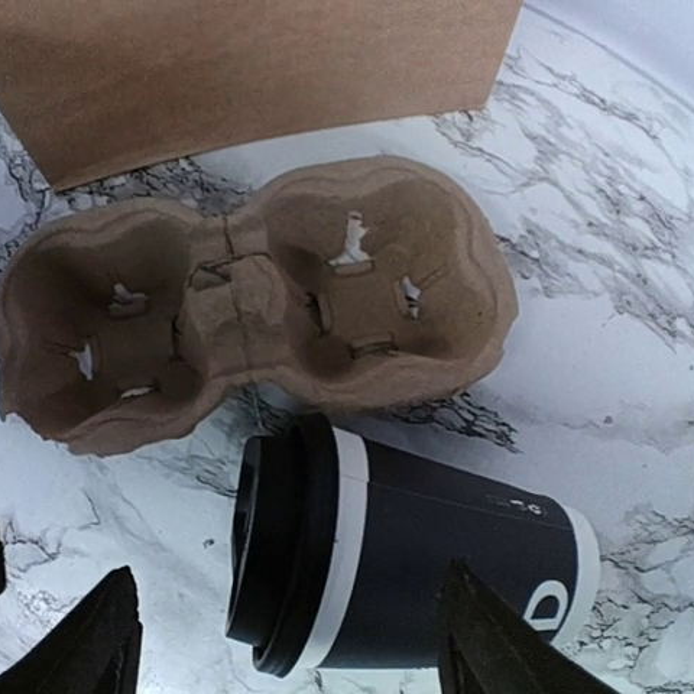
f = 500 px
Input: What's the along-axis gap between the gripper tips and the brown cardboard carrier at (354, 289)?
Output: 15.7 cm
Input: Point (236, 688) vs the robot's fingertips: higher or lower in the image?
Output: Lower
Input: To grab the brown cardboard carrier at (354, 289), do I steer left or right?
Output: Right
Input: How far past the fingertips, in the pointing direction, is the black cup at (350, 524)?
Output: 3.1 cm
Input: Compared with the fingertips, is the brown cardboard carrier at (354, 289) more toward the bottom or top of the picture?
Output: Top
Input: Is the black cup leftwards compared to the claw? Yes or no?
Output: No
